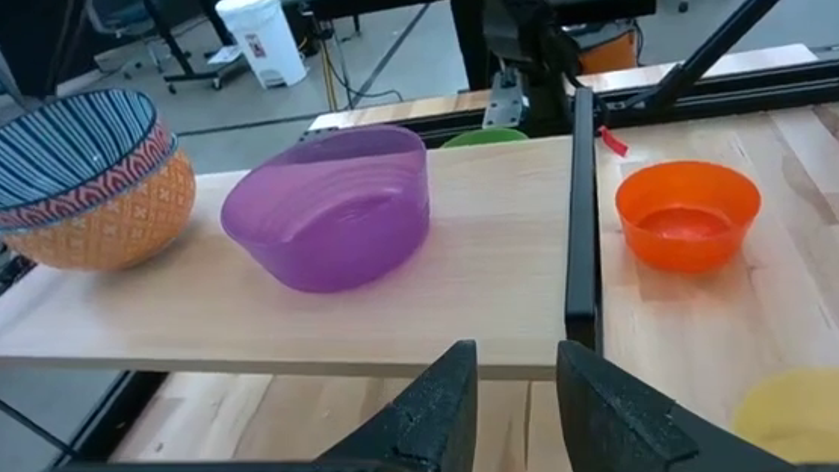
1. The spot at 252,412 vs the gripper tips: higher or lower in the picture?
lower
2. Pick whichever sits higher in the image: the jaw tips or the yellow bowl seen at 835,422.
the jaw tips
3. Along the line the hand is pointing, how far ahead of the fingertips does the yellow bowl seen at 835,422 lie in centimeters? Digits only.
16.1
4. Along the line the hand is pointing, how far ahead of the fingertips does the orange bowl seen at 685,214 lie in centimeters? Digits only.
36.7
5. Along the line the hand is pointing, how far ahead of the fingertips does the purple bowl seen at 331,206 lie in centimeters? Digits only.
22.2
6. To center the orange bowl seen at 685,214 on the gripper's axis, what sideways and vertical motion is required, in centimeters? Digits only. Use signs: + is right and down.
[+19.3, +4.9]
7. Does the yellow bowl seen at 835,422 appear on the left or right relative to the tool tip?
right
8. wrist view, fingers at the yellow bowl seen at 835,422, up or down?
down
